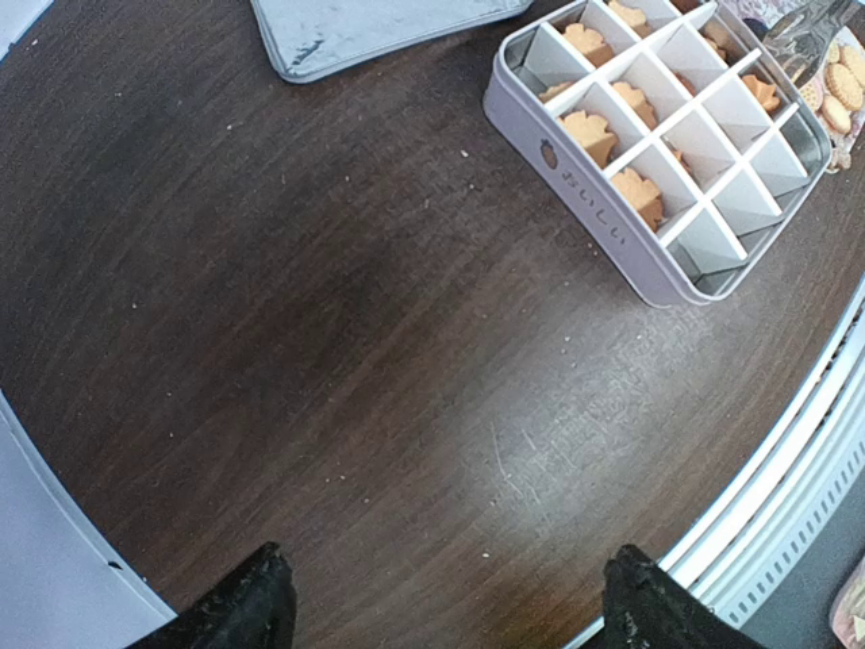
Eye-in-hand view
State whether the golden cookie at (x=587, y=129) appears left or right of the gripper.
Right
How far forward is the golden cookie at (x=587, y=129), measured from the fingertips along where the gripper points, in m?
0.195 meters
